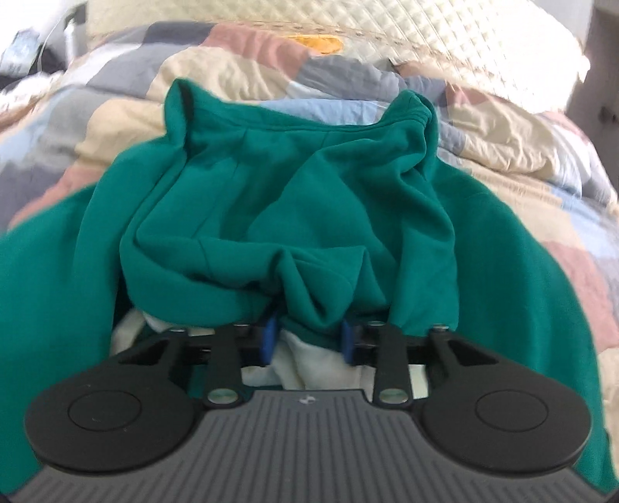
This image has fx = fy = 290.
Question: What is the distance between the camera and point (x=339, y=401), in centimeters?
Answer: 6.2 cm

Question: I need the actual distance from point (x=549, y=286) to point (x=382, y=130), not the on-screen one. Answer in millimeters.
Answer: 207 mm

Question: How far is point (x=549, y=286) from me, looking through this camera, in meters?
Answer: 0.169 m

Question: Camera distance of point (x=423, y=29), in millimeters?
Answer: 621 mm

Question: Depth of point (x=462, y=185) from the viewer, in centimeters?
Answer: 25.9 cm

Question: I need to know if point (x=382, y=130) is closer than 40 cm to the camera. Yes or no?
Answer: Yes

